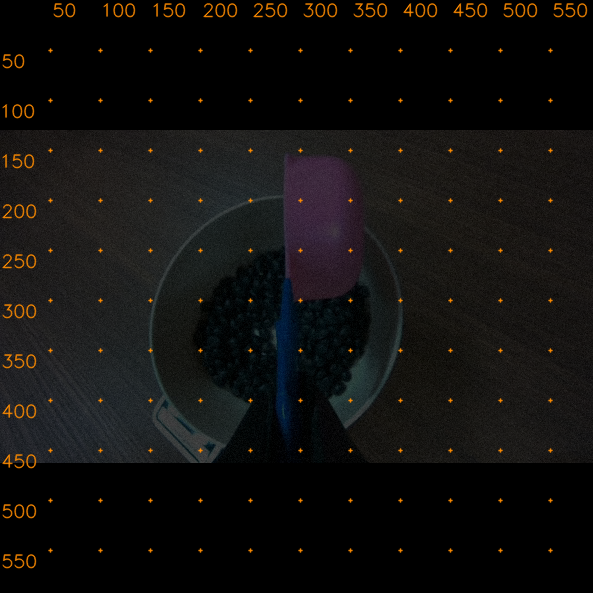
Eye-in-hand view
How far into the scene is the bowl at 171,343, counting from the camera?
Approximately 0.219 m

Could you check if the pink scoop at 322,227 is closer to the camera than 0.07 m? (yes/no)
No

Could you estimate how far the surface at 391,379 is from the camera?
Approximately 0.253 m

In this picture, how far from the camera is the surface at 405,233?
Approximately 0.285 m

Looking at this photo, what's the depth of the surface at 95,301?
Approximately 0.366 m

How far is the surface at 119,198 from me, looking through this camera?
Approximately 0.405 m

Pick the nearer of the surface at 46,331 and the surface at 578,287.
The surface at 578,287

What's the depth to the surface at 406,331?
Approximately 0.261 m

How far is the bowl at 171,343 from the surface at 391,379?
Approximately 0.179 m

